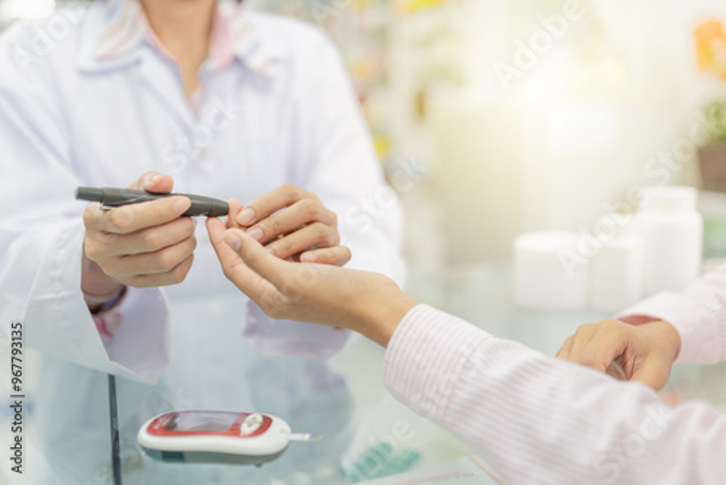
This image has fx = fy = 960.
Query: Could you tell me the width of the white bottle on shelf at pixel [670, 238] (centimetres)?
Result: Approx. 5.4 cm.
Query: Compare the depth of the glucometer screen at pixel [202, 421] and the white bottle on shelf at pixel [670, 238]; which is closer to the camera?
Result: The glucometer screen.
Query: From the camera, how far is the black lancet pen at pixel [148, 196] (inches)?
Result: Approx. 25.7 in.
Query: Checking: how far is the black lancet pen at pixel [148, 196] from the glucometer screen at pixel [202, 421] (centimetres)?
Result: Approx. 15.6 cm.
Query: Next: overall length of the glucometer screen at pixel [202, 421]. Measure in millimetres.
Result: Approx. 45 mm.
